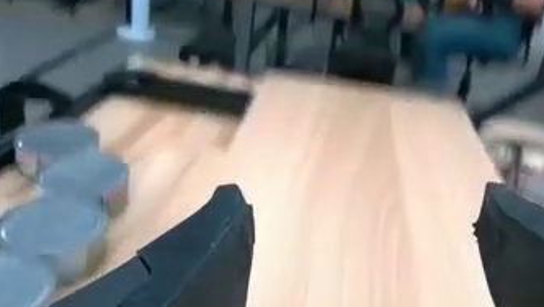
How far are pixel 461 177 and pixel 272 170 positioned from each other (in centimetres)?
13.9

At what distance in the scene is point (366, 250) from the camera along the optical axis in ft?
0.901

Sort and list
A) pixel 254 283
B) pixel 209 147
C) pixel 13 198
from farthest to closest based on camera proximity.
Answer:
pixel 209 147
pixel 13 198
pixel 254 283

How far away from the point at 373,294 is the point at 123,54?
3.568 meters

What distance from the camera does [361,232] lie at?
29.1 centimetres

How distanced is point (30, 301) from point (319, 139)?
23.0cm

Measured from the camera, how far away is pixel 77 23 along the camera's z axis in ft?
13.465

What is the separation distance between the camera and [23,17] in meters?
4.069

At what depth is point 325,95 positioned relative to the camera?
0.495 m

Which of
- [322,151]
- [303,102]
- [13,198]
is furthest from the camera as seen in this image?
[13,198]

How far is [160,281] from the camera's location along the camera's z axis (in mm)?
69

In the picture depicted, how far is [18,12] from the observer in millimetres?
4145

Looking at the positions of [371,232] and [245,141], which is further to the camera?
[245,141]

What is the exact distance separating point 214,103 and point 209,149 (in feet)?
0.467

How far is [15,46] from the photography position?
11.266 ft

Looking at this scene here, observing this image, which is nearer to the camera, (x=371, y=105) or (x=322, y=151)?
(x=322, y=151)

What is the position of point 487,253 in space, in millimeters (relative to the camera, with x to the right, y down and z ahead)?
(41, 19, 98)

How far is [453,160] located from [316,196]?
13.8 cm

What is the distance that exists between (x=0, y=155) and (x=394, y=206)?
1.467ft

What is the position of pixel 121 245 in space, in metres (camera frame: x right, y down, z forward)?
(-0.133, 0.082, 0.491)

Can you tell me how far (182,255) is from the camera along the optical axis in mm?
76

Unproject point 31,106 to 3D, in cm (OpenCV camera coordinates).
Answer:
(-31.4, -6.2, 72.0)

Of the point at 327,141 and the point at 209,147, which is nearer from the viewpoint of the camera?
the point at 327,141
